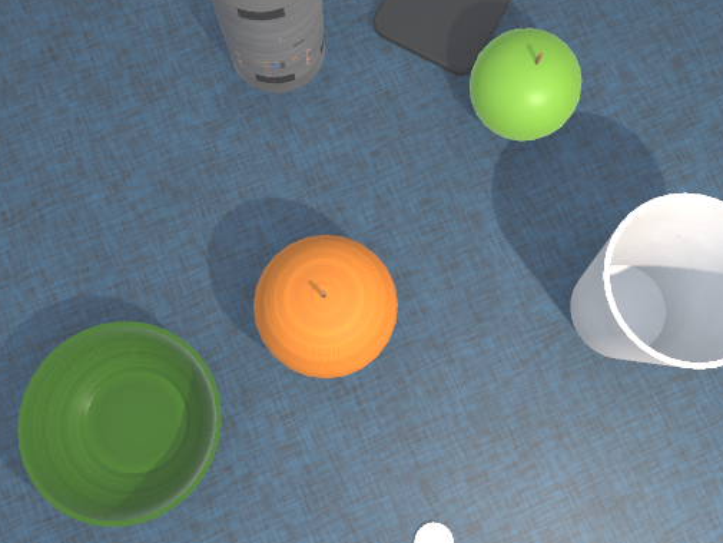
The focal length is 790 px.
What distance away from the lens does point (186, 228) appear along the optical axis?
0.504 metres

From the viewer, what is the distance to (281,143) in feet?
1.690

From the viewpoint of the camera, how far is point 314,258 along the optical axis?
1.404 feet

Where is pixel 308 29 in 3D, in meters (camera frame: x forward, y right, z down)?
(0.460, -0.031, -0.142)

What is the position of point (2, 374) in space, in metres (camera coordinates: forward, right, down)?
(0.485, -0.220, 0.063)

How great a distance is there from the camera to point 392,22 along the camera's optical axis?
1.718ft

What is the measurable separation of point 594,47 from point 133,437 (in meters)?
0.392

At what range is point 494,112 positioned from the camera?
475mm

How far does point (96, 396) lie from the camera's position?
0.479 meters

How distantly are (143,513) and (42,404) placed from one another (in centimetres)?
8.7

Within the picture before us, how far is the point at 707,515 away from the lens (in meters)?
0.475

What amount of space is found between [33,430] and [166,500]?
0.086 metres

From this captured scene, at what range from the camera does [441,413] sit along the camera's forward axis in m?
0.484

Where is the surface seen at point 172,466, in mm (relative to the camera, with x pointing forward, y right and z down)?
(468, -112, 115)

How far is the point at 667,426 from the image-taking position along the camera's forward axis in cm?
48.4

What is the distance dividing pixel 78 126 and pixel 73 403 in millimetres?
179
